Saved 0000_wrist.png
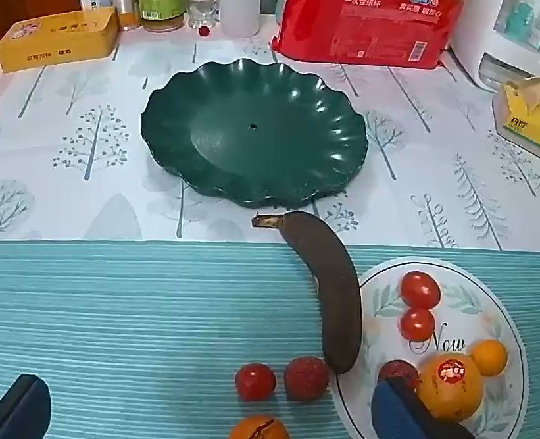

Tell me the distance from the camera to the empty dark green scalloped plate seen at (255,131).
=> Roughly 440 millimeters.
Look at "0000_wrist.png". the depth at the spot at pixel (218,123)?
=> Roughly 443 millimeters.
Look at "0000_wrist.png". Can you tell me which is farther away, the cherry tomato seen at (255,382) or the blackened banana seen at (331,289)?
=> The blackened banana.
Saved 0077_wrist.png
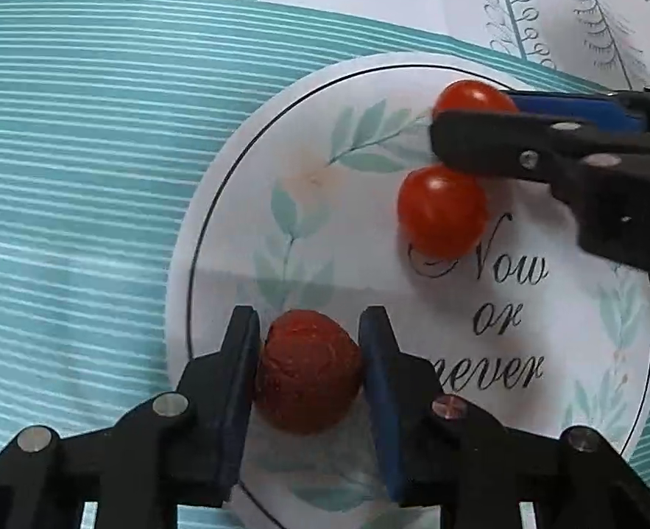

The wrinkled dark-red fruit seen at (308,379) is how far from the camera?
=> Roughly 106 millimeters.
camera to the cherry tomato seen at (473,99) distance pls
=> Roughly 132 millimeters.
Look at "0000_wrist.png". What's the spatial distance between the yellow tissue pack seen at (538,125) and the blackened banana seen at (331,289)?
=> Roughly 444 millimeters.
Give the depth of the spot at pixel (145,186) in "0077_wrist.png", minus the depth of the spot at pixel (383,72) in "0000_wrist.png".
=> -450 millimeters.
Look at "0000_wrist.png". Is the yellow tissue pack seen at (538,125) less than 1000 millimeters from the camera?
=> Yes.
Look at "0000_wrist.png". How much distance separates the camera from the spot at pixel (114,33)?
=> Roughly 561 millimeters.
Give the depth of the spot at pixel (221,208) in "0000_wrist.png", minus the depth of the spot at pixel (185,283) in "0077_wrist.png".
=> 242 millimeters.
